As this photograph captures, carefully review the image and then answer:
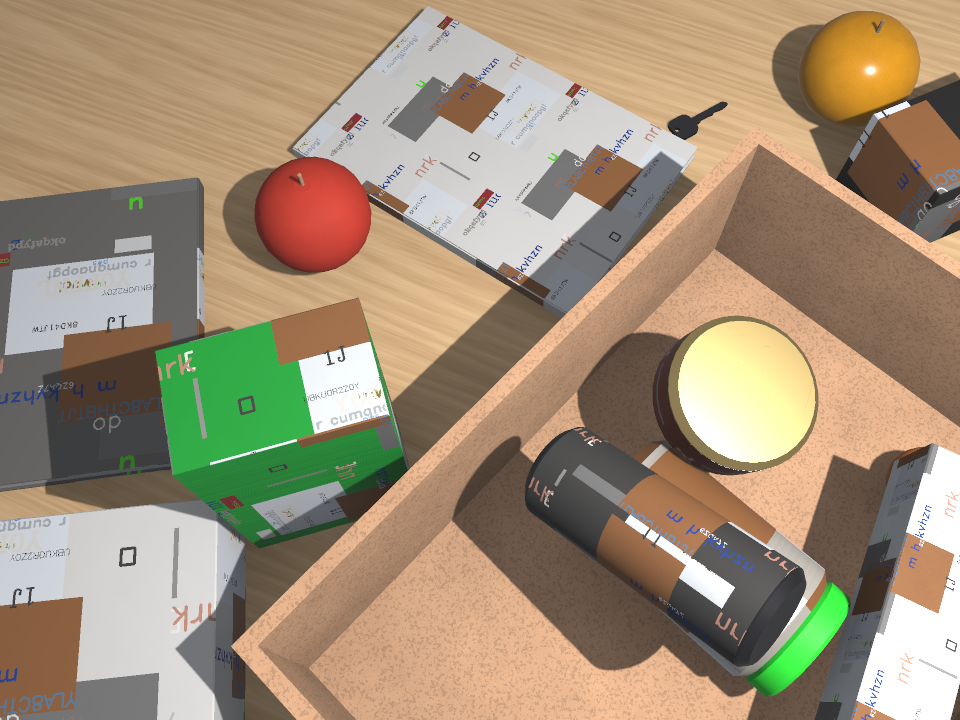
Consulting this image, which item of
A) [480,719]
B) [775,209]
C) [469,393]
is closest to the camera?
[480,719]

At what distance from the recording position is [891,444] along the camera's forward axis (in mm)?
560

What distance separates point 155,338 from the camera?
59.2cm

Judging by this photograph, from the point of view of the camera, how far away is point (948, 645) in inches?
16.74

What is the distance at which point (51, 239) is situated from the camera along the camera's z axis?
62.6 centimetres

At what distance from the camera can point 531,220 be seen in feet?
2.048

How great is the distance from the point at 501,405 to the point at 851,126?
0.370 m

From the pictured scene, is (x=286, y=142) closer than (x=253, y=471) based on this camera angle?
No

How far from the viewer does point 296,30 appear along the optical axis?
2.350 ft

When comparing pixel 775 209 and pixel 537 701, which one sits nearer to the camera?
pixel 537 701

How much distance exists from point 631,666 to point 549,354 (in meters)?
0.191

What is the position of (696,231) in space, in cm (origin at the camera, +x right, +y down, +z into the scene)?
(13.2, -7.8, 54.0)

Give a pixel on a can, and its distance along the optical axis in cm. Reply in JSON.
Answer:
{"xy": [735, 396], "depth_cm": 47.2}

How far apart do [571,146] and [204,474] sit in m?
0.372

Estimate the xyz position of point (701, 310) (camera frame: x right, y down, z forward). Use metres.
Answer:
(0.150, -0.034, 0.602)

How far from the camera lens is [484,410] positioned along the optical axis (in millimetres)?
451

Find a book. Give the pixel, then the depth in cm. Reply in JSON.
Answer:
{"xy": [94, 327], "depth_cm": 59.7}

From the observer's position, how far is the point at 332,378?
419 millimetres

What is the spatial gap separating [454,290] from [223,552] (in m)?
0.233
